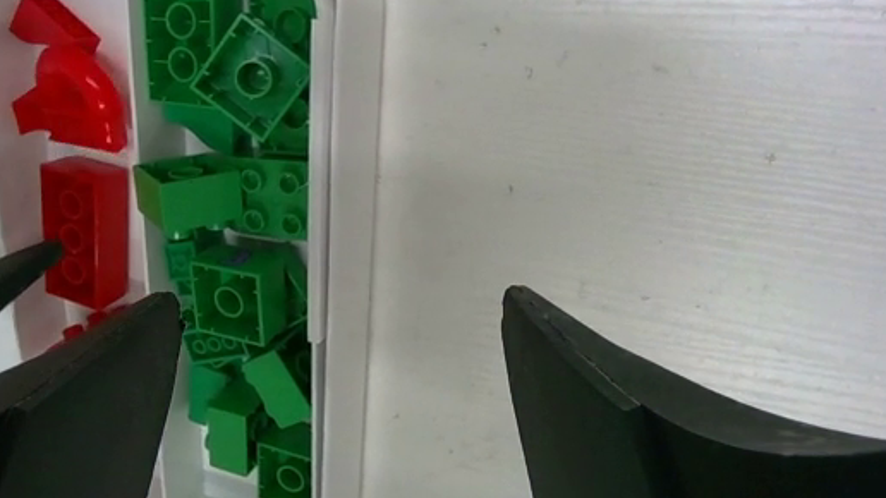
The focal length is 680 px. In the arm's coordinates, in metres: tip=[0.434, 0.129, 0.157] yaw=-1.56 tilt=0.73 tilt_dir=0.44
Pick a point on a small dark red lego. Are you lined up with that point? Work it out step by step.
Small dark red lego: at (83, 193)
Going straight down, the gripper lands at: (463, 196)
Error right in the picture ≈ -0.161 m
Error up in the picture ≈ -0.002 m
Picture right, in the arm's axes = (cos(yaw), sin(yaw)) = (cos(-1.56), sin(-1.56)) = (0.011, -1.000)
Picture up, in the arm's axes = (-sin(yaw), cos(yaw)) = (1.000, 0.011)
Move = error right × picture right + error up × picture up = -0.161 × (0.011, -1.000) + (-0.002) × (1.000, 0.011) = (-0.004, 0.161) m
Target = tip + move = (0.434, 0.129) + (-0.004, 0.161) = (0.430, 0.290) m
Length of the move = √((-0.004)² + 0.161²) = 0.161 m
Lined up (within 0.02 m)? 0.161 ≥ 0.02, so no
